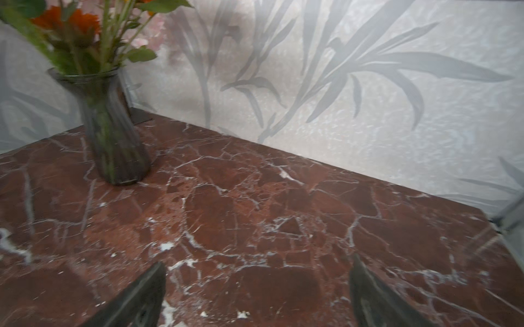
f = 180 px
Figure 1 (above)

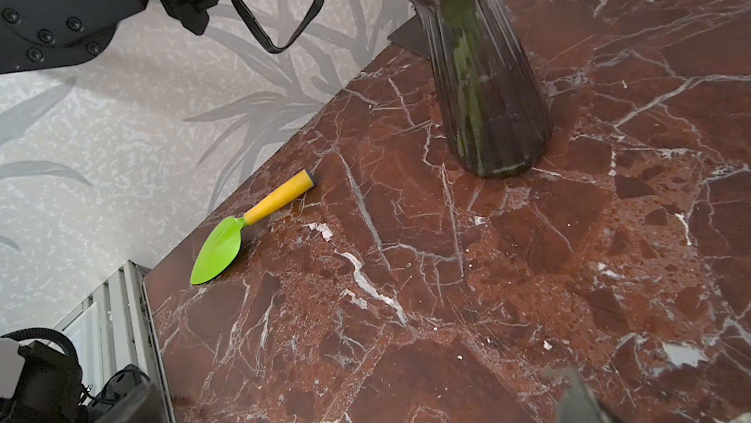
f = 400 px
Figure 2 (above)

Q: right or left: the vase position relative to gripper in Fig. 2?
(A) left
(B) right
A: B
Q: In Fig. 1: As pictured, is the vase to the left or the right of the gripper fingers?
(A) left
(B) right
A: A
